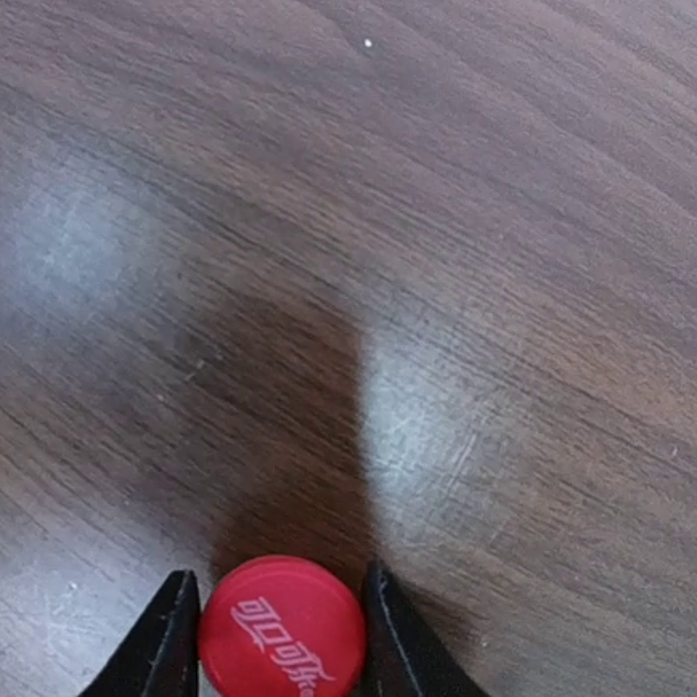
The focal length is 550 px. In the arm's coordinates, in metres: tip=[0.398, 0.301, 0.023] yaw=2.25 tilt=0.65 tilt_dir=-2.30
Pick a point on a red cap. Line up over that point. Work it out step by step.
Red cap: at (281, 633)
Spot straight below the gripper: (278, 600)
Gap right in the picture ≈ 0.002 m
Gap up in the picture ≈ -0.003 m
Picture right, in the arm's axes = (cos(yaw), sin(yaw)) = (cos(2.25), sin(2.25)) = (-0.628, 0.778)
Picture up, in the arm's axes = (-sin(yaw), cos(yaw)) = (-0.778, -0.628)
Move = gap right × picture right + gap up × picture up = 0.002 × (-0.628, 0.778) + (-0.003) × (-0.778, -0.628) = (0.001, 0.003) m
Target = tip + move = (0.398, 0.301) + (0.001, 0.003) = (0.399, 0.304) m
Distance to move = √(0.001² + 0.003²) = 0.003 m
Lined up to begin with (within 0.02 m)? 0.003 < 0.02, so yes
